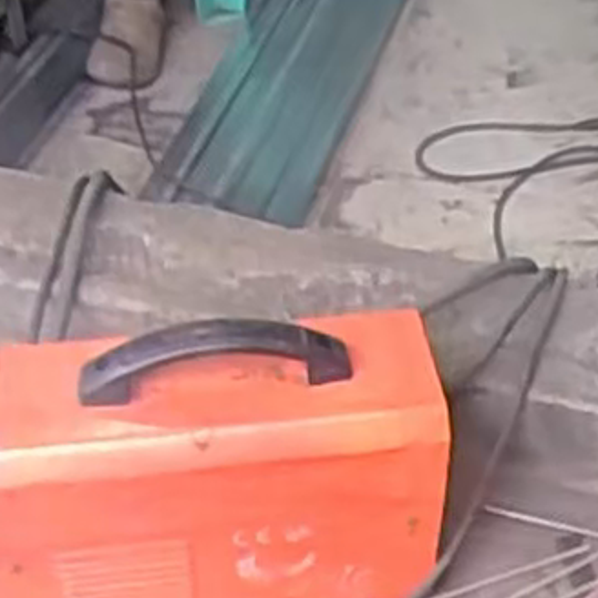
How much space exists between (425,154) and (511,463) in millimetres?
882

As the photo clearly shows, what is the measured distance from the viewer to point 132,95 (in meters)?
1.94

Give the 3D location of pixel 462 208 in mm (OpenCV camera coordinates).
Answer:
(234, -128, 1780)

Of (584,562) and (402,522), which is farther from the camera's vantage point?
(584,562)

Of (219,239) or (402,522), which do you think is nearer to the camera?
(402,522)

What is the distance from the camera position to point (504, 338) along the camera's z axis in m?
1.02

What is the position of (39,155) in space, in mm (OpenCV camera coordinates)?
(-401, -220, 1926)

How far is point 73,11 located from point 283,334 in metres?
1.37

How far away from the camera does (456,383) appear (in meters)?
0.97

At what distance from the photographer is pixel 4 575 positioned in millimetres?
868

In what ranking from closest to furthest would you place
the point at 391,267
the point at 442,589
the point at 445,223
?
1. the point at 442,589
2. the point at 391,267
3. the point at 445,223

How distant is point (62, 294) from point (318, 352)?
0.33 meters

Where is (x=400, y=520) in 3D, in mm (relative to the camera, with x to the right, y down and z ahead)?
(73, 160, 888)

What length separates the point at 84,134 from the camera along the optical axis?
75.85 inches

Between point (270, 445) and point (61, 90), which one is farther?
point (61, 90)

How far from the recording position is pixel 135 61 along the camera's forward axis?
1932 mm

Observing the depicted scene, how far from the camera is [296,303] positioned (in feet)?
3.53

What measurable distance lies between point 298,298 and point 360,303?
0.181 feet

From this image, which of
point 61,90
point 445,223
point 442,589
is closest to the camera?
point 442,589

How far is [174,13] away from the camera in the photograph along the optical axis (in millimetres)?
2033

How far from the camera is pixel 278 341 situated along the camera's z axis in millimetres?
840

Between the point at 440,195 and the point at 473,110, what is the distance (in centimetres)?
23.5

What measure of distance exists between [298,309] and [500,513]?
0.24 meters
